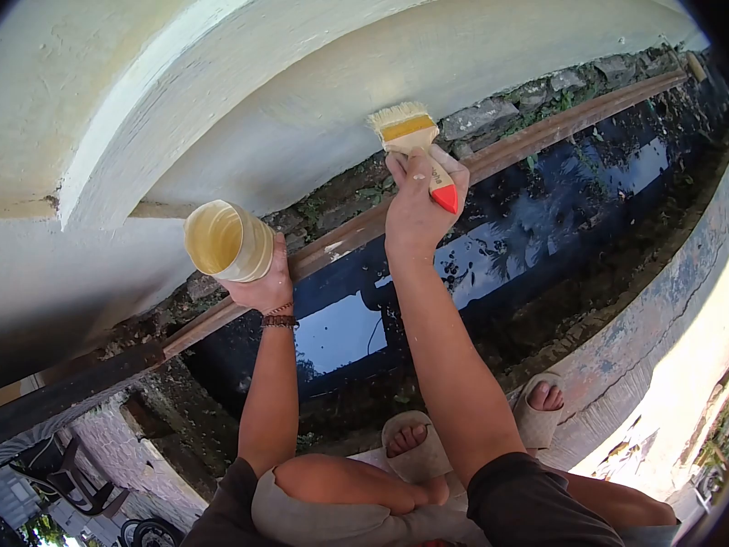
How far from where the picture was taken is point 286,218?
1.802 ft

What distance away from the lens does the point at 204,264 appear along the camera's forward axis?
0.959 feet

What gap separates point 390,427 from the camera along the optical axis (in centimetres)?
46.8

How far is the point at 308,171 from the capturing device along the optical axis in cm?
42.2

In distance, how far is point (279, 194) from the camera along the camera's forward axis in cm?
45.2

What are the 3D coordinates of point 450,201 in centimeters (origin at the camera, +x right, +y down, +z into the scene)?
(7.7, -6.4, 23.6)

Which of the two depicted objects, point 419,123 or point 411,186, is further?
point 419,123

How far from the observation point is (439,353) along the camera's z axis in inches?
9.75

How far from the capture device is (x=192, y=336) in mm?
457

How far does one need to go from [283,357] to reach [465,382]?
0.24 meters

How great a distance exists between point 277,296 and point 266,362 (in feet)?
0.30

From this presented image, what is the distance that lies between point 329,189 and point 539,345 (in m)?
0.55

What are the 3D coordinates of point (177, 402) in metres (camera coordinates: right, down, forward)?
(-0.522, 0.364, 0.598)

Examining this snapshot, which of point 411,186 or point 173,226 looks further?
point 173,226

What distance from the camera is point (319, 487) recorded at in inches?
7.48

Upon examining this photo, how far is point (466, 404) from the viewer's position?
0.23 metres

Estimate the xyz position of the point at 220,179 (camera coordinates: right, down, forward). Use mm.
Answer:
(-179, -120, 305)

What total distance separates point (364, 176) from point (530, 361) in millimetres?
498

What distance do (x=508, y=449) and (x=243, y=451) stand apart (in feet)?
1.00

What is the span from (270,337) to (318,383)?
0.58 m
